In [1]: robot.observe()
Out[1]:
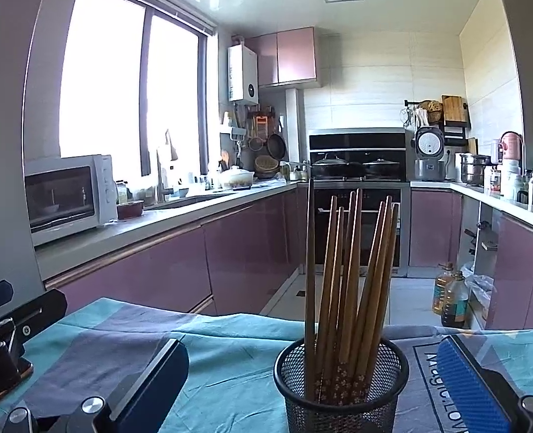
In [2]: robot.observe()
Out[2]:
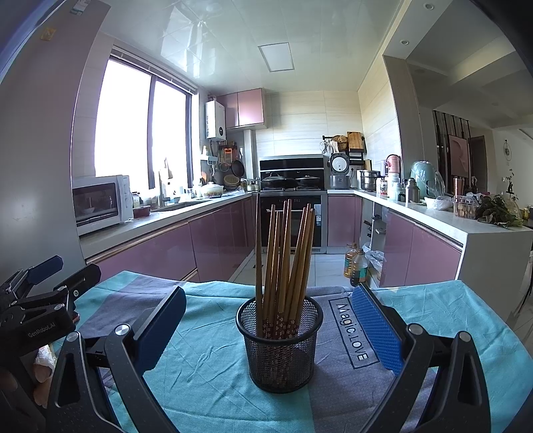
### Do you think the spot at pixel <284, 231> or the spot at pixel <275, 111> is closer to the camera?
spot at pixel <284, 231>

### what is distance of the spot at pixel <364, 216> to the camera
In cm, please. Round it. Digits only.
186

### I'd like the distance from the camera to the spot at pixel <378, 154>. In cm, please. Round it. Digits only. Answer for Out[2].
195

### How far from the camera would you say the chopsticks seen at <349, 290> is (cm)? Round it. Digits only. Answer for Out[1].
21

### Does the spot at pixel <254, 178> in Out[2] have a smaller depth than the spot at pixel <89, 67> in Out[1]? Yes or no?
no

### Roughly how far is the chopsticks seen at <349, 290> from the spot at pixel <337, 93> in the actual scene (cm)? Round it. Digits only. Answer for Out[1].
277

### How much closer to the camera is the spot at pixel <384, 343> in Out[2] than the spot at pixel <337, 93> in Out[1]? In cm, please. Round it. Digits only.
257

